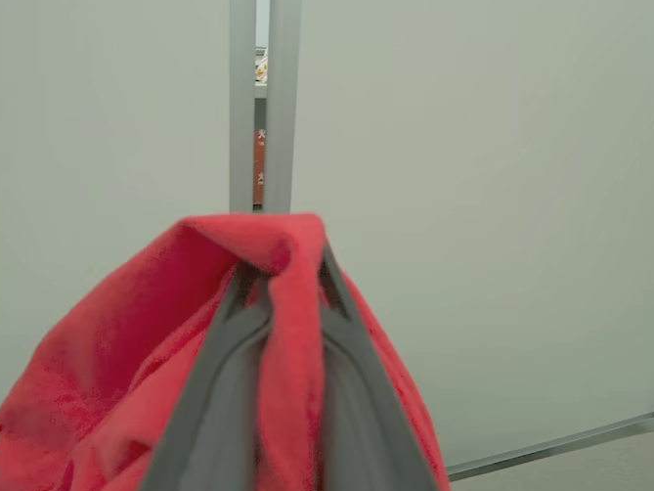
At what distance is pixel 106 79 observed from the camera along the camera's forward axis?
0.497 metres

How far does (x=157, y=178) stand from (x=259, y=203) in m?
0.136

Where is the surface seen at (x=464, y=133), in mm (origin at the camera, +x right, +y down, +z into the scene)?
(196, -161, 704)

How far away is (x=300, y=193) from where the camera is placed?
63.5 cm

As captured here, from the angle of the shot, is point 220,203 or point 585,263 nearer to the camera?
point 220,203

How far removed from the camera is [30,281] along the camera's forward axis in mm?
537

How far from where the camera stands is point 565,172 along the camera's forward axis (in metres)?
0.805

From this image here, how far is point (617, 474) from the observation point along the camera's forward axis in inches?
22.72

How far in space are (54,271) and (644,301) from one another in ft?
3.463

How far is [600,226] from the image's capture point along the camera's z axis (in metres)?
0.879

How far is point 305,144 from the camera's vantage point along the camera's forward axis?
2.011 ft

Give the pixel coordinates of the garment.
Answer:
(103, 395)

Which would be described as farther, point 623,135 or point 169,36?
point 623,135

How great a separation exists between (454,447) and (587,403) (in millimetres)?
320

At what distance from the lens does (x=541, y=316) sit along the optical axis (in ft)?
2.944

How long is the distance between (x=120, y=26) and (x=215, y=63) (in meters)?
0.111

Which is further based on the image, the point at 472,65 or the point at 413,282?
the point at 413,282

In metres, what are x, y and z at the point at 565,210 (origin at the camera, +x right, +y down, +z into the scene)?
(0.391, -0.059, 0.833)
